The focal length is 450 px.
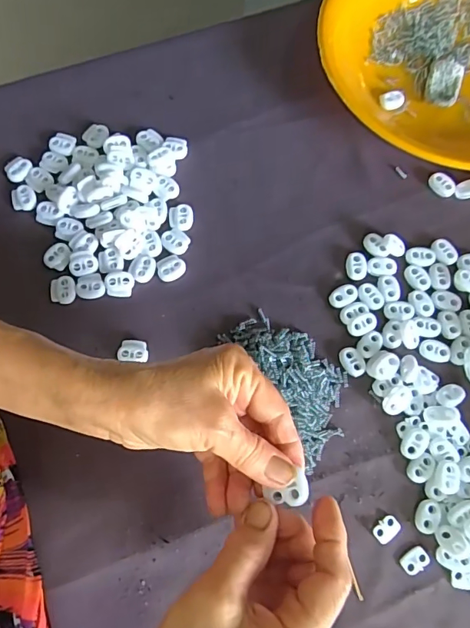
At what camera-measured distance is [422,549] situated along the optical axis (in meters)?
0.30

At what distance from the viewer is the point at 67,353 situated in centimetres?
23.0

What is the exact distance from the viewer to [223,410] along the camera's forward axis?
219mm

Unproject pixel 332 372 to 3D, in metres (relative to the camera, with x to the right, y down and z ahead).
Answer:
(0.071, 0.044, 0.337)

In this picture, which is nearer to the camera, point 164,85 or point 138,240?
point 138,240

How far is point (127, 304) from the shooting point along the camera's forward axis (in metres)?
0.35

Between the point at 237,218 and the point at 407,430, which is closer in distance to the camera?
the point at 407,430

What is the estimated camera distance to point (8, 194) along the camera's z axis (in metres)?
0.38

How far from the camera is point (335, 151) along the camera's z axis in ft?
1.36

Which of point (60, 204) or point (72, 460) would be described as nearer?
point (72, 460)

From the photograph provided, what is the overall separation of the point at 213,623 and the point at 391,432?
0.19 meters

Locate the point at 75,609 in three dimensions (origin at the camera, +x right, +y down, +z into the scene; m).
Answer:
(-0.103, 0.192, 0.270)

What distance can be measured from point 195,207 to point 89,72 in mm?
168

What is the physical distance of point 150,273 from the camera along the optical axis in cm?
35.7

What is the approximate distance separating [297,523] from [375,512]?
92mm

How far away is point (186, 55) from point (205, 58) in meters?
0.02

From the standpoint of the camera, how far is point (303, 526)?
0.794ft

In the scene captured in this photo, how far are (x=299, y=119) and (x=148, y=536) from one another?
0.36 m

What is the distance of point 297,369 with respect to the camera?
32.8cm

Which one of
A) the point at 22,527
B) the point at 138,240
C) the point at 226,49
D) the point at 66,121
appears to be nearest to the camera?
the point at 22,527

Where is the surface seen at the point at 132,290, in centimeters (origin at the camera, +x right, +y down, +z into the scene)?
(-8.0, -1.8, 35.1)

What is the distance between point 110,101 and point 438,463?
15.43 inches

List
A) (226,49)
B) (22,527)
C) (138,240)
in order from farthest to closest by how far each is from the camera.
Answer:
(226,49) > (138,240) > (22,527)
